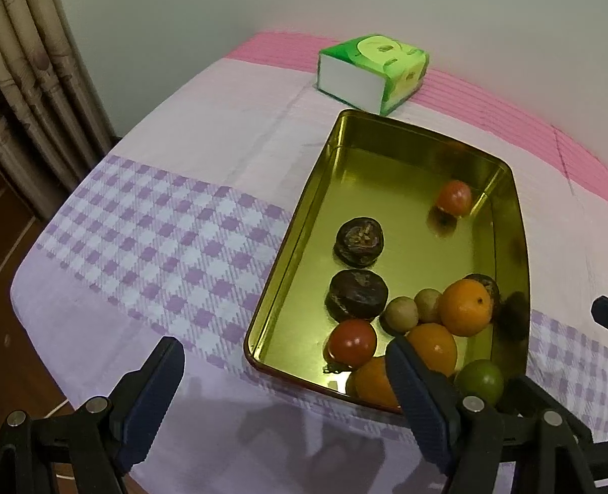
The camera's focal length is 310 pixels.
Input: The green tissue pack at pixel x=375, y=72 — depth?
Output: 11.7 in.
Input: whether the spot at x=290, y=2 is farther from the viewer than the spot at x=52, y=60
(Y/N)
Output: N.
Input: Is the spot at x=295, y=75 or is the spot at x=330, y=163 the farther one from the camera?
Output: The spot at x=295, y=75.
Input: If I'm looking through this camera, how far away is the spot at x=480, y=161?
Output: 10.1 in.
